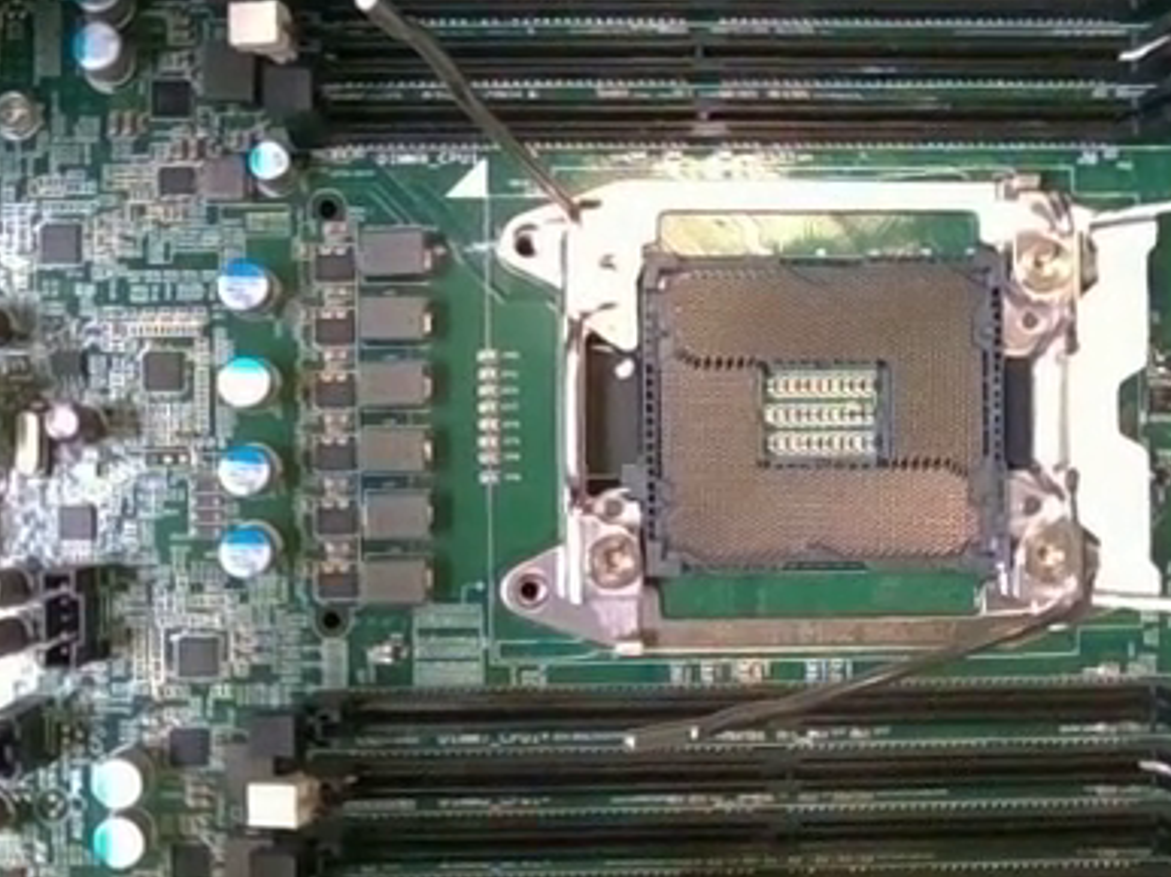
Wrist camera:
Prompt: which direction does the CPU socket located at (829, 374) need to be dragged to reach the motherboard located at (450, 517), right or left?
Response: Left.

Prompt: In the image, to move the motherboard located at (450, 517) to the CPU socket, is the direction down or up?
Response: Up.

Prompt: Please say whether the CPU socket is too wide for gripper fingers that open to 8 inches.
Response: No.

